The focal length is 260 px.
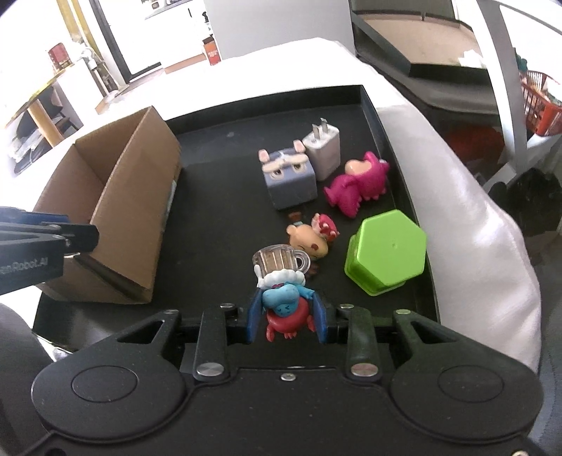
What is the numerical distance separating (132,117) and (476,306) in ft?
1.255

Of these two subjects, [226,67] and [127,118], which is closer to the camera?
[127,118]

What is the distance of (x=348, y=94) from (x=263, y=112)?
4.69 inches

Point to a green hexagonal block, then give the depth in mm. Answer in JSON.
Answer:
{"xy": [386, 251], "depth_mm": 152}

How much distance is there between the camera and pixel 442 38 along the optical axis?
1.525 ft

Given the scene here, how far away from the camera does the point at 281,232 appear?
0.754 feet

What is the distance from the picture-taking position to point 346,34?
124.7cm

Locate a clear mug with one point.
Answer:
(276,261)

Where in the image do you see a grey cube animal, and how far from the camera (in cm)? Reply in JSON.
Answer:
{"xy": [289, 179], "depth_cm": 21.8}

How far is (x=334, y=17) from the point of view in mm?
1145

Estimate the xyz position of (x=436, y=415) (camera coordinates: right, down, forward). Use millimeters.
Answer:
(30, 37, 36)

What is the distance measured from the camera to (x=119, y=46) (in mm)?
2015

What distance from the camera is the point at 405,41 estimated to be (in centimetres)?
45.5

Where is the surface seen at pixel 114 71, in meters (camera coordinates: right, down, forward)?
(-2.092, -1.917, 2.191)

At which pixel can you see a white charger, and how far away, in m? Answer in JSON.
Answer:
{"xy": [323, 149], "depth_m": 0.228}

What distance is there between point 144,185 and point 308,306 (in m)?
0.186

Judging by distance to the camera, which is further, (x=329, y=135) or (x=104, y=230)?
(x=329, y=135)

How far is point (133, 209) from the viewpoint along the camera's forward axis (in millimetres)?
198

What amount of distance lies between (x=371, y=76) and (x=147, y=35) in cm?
311.1

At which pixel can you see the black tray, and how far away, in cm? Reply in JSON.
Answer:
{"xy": [218, 182], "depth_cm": 28.1}

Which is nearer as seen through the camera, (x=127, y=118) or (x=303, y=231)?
(x=303, y=231)

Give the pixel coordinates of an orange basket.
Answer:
[541, 112]

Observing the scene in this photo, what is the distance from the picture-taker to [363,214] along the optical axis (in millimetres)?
226
